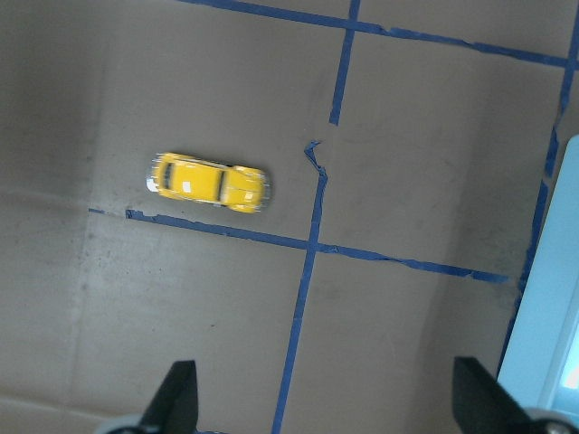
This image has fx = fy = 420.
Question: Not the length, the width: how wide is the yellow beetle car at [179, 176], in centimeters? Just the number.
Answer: 4.4

